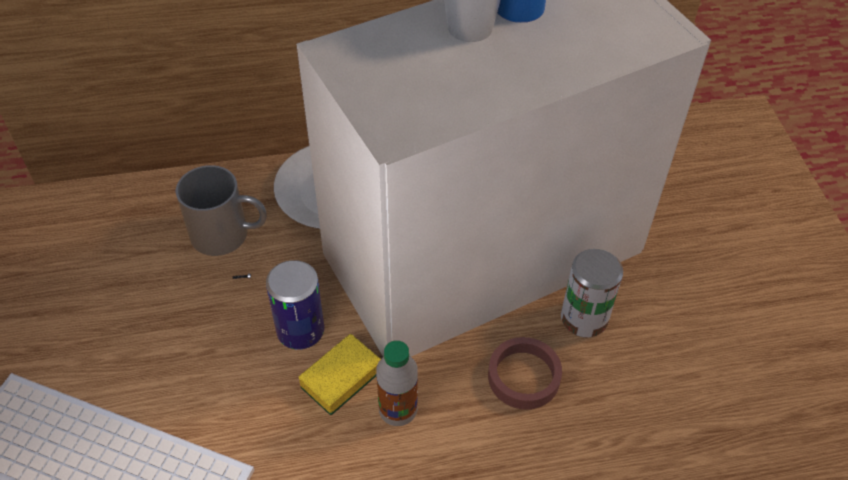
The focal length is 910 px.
Q1. The mug at 219,221 is how far from the camera? Give it in mm. Answer in JSON.
A1. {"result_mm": 1279}

Q2. What is the distance between the camera and the can at 591,292? Give it in mm. Answer in JSON.
A2. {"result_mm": 1166}

Q3. Can you tell how far pixel 727,26 is from the camera? Give it in mm. Answer in JSON.
A3. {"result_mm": 3003}

Q4. How much is the distance from the bottle at 397,384 to pixel 399,367? Give it in mm. Answer in JSON.
A4. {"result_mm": 27}

Q5. From the camera, how far is the bottle at 397,384? Give it in mm. Answer in JSON.
A5. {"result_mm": 1086}

Q6. Tell me the distance from the viewpoint to pixel 399,367. Give it in mm. Answer in JSON.
A6. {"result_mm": 1071}

Q7. Compare pixel 161,132 with pixel 345,176: which one is closer to the camera? Answer in JSON.
A7. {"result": "pixel 345,176"}

